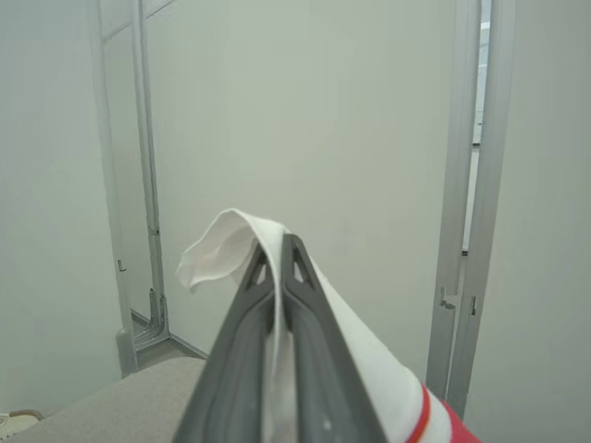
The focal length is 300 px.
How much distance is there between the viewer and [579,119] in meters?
0.429

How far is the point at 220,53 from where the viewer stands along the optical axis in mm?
784

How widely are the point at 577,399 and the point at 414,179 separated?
0.418 metres

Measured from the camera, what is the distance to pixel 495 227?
0.506 metres

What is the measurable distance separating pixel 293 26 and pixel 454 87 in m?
0.368

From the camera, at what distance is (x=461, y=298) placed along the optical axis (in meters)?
0.551

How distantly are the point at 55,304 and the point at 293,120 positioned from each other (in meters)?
0.757

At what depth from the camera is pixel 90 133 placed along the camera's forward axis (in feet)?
2.434

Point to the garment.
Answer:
[221, 252]

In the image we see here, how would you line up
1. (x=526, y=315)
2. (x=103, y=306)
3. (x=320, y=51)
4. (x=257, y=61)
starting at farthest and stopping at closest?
(x=103, y=306)
(x=257, y=61)
(x=320, y=51)
(x=526, y=315)

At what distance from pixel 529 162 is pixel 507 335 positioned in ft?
0.908

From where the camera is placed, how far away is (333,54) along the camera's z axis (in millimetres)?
616

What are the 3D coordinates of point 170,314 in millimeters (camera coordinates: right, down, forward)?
(-485, 362, 1147)

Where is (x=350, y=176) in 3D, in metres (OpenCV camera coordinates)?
(0.112, -0.092, 0.634)

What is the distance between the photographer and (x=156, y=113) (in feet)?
3.236

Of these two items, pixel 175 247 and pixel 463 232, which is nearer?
pixel 463 232

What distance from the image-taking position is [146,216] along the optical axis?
105.9 centimetres

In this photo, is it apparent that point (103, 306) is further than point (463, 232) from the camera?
Yes
